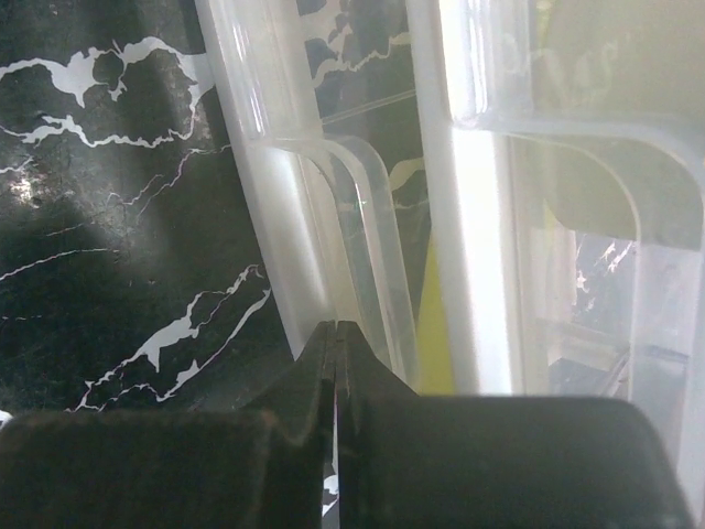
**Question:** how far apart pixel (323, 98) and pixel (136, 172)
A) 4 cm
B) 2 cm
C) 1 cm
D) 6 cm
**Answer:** D) 6 cm

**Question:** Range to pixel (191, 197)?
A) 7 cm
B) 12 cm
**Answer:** B) 12 cm

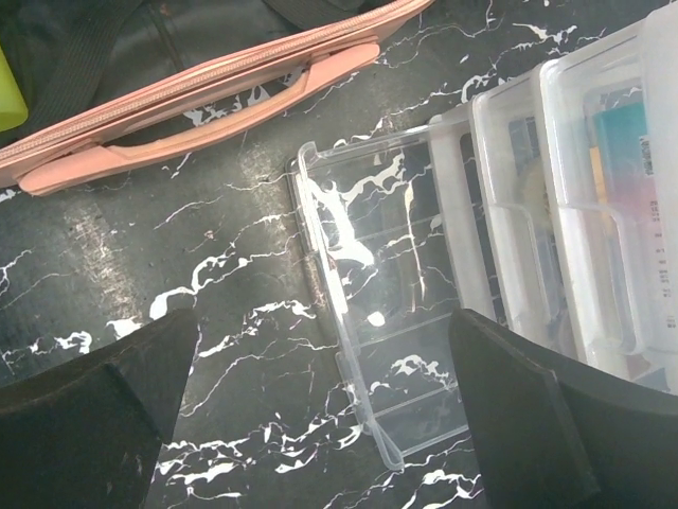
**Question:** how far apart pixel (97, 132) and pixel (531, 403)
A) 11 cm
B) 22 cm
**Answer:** B) 22 cm

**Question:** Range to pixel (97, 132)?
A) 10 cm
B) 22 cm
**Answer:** B) 22 cm

